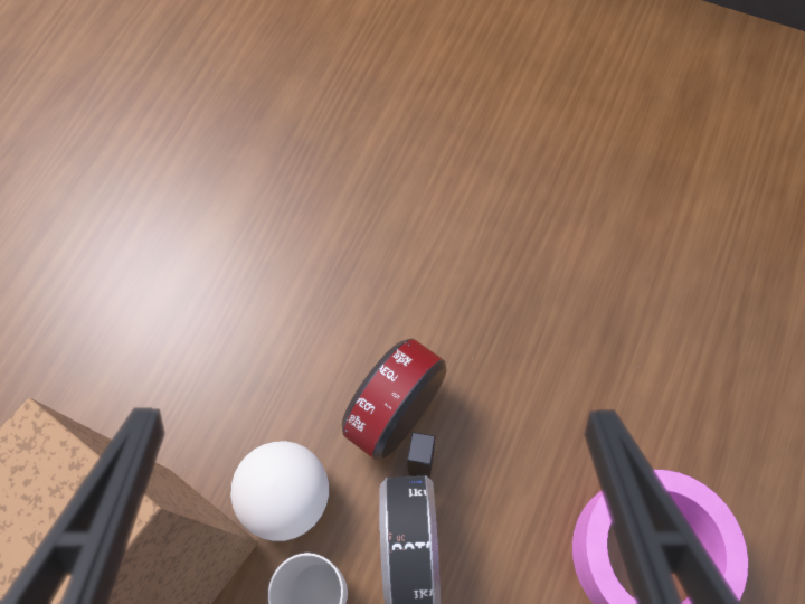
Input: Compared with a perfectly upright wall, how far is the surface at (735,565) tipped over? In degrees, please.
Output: 90
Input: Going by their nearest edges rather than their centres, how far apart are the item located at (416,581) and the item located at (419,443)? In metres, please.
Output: 0.005
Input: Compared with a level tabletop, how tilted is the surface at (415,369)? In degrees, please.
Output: 23
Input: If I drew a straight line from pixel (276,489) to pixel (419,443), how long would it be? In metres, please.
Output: 0.098
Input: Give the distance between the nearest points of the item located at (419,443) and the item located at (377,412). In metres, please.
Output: 0.009
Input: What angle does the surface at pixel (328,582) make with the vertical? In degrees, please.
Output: 90
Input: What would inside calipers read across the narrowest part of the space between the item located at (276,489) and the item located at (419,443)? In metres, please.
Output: 0.056
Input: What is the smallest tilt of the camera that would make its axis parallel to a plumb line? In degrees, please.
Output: 22
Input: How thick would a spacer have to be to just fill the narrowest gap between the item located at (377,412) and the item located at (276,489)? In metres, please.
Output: 0.024
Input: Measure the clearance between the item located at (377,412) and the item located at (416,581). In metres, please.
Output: 0.015
